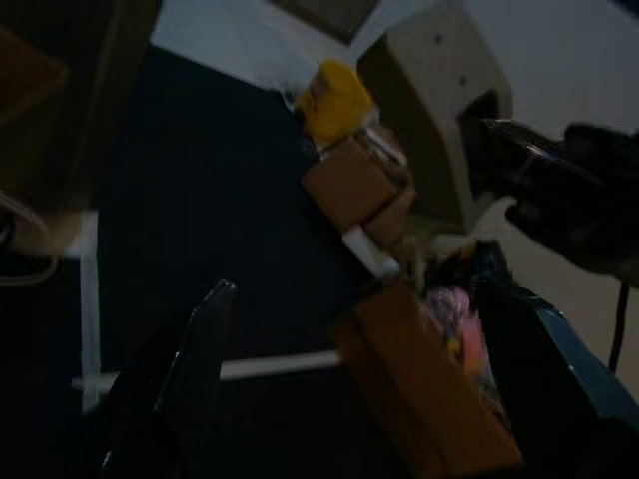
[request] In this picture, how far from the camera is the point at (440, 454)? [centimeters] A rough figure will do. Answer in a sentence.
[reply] Seen from the camera, the point at (440, 454) lies at a depth of 94 cm.
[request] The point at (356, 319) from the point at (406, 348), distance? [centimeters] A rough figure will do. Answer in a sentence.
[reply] The segment joining the point at (356, 319) and the point at (406, 348) has a length of 15 cm.
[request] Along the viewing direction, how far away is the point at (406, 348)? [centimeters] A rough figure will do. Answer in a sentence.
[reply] Seen from the camera, the point at (406, 348) lies at a depth of 95 cm.
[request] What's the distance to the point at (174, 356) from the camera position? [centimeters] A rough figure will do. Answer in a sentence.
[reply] From where the picture was taken, the point at (174, 356) is about 8 cm away.
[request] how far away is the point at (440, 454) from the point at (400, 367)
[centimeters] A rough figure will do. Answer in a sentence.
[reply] As the crow flies, the point at (400, 367) to the point at (440, 454) is 21 cm.
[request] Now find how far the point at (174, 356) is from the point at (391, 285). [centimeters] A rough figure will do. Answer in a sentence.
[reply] The vector from the point at (391, 285) to the point at (174, 356) has a length of 92 cm.
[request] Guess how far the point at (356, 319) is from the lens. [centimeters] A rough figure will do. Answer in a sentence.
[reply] The point at (356, 319) sits 104 cm from the camera.
